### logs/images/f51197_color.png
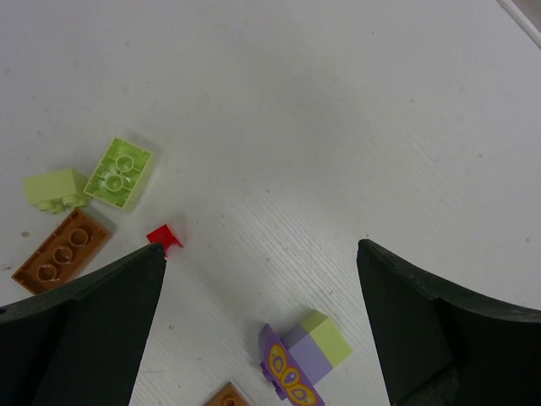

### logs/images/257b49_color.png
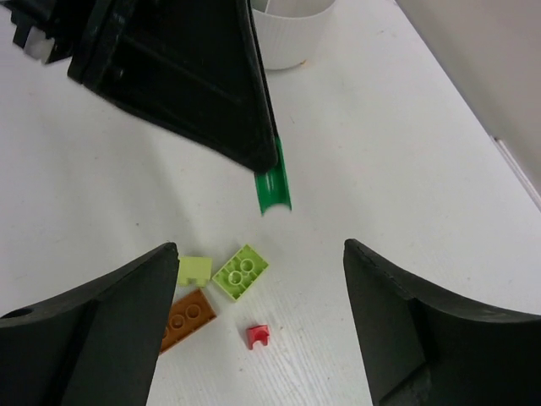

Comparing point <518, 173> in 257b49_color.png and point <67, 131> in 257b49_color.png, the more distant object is point <518, 173> in 257b49_color.png.
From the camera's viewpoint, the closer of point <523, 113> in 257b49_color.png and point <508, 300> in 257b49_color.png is point <508, 300> in 257b49_color.png.
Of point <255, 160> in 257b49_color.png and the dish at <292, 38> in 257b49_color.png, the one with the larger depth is the dish at <292, 38> in 257b49_color.png.
